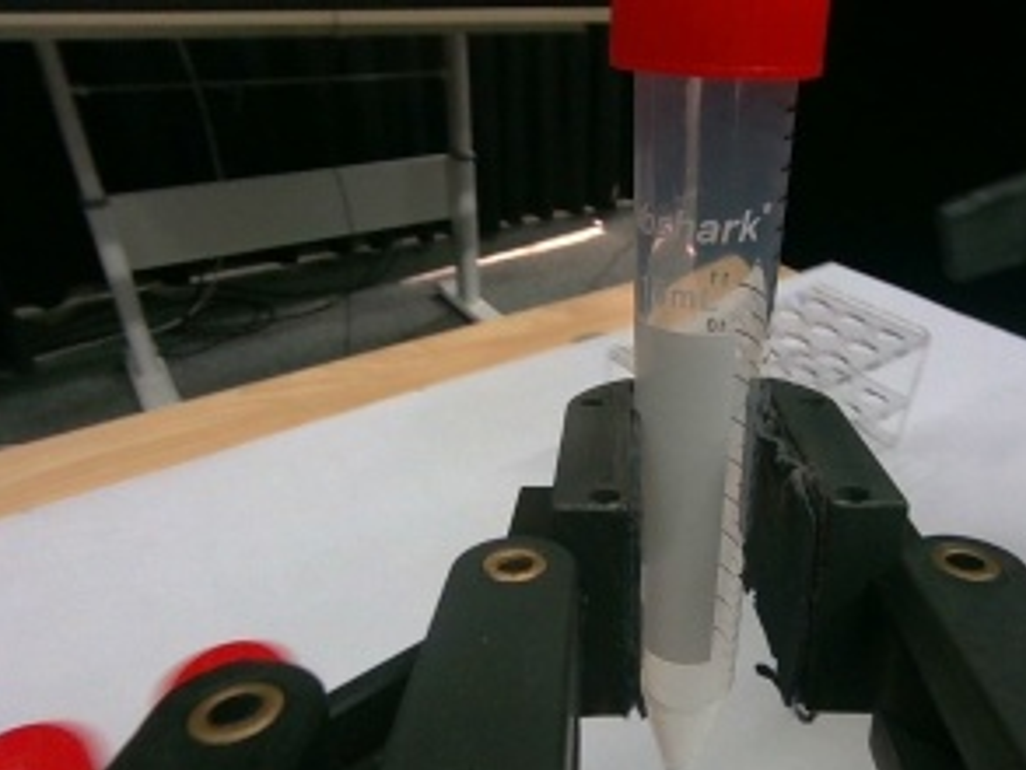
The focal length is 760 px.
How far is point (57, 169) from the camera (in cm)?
173.0
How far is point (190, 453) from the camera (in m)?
0.426
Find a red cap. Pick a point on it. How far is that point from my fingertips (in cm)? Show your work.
Where the fingertips would meet: at (688, 472), depth ≈ 11.4 cm
Red cap: at (719, 40), depth ≈ 6.5 cm
Forward = object depth - fingertip depth = 6.5 - 11.4 = -4.9 cm
Right of the fingertips ≈ -0.1 cm
Down from the fingertips ≈ -4.0 cm
Straight-line distance = sqrt(forward^2 + right^2 + down^2) = sqrt((-4.9)^2 + (-0.1)^2 + (-4.0)^2) = 6.3 cm
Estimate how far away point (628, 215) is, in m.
2.714
